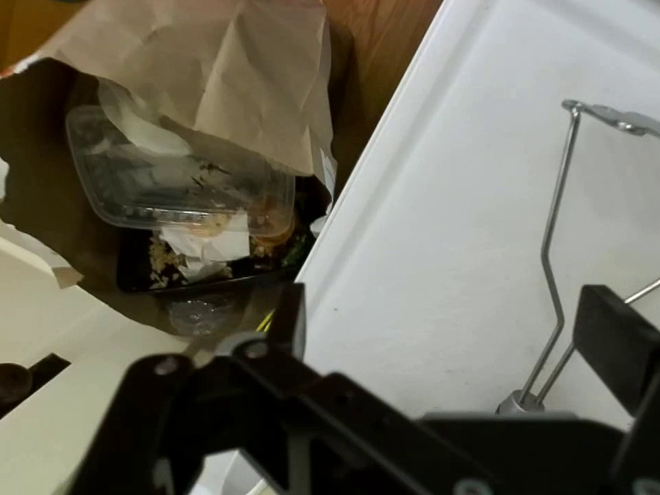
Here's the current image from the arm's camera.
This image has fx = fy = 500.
point x=341, y=452 or point x=587, y=41 nearer camera: point x=341, y=452
point x=242, y=387/point x=610, y=232 farther from lens: point x=610, y=232
Euclidean point x=341, y=452–point x=242, y=387: 3.4 cm
point x=34, y=224 camera distance: 48.6 cm
point x=361, y=247 depth (from camera): 31.8 cm
depth at point x=353, y=256: 32.2 cm
